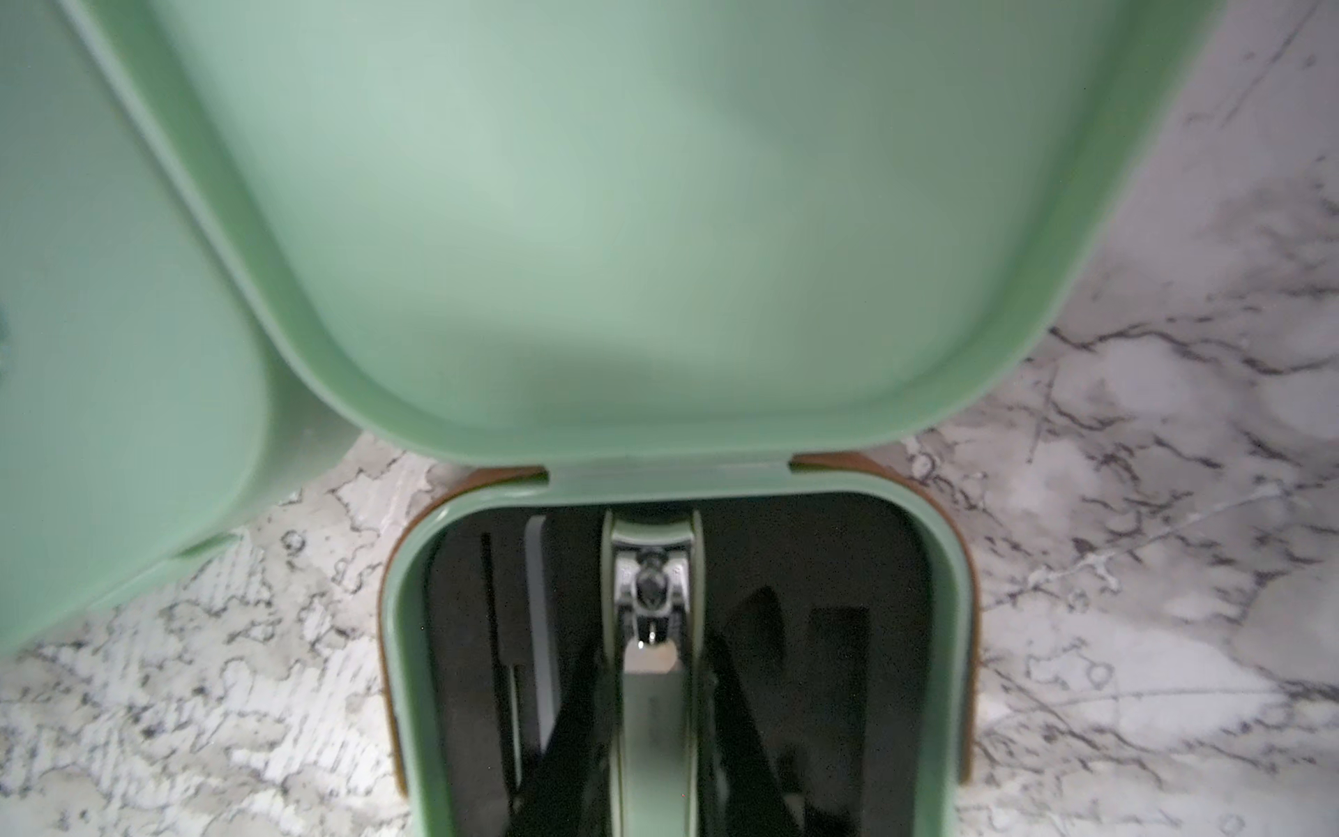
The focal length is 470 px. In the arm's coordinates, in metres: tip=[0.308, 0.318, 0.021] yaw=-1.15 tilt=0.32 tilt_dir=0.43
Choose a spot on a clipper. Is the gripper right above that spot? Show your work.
Clipper: at (657, 716)
Where the gripper would land: (657, 674)
Offset right in the picture ≈ 0.001 m
Offset up in the picture ≈ -0.001 m
Picture right, in the arm's axes = (cos(yaw), sin(yaw)) = (cos(-1.15), sin(-1.15)) = (0.408, -0.913)
Picture up, in the arm's axes = (-sin(yaw), cos(yaw)) = (0.913, 0.408)
Move = offset right · picture right + offset up · picture up = 0.001 · (0.408, -0.913) + (-0.001) · (0.913, 0.408) = (-0.001, -0.001) m
Target = tip + move = (0.308, 0.318) + (-0.001, -0.001) = (0.307, 0.317) m
Length of the move = √((-0.001)² + (-0.001)²) = 0.001 m
Lined up (within 0.02 m)? 0.001 < 0.02, so yes
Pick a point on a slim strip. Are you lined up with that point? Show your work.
Slim strip: at (538, 615)
Where the gripper would land: (657, 674)
Offset right in the picture ≈ -0.025 m
Offset up in the picture ≈ 0.011 m
Picture right, in the arm's axes = (cos(yaw), sin(yaw)) = (cos(-1.15), sin(-1.15)) = (0.408, -0.913)
Picture up, in the arm's axes = (-sin(yaw), cos(yaw)) = (0.913, 0.408)
Move = offset right · picture right + offset up · picture up = -0.025 · (0.408, -0.913) + 0.011 · (0.913, 0.408) = (0.000, 0.027) m
Target = tip + move = (0.308, 0.318) + (0.000, 0.027) = (0.308, 0.345) m
Length of the move = √(0.000² + 0.027²) = 0.027 m
Lined up (within 0.02 m)? 0.027 ≥ 0.02, so no
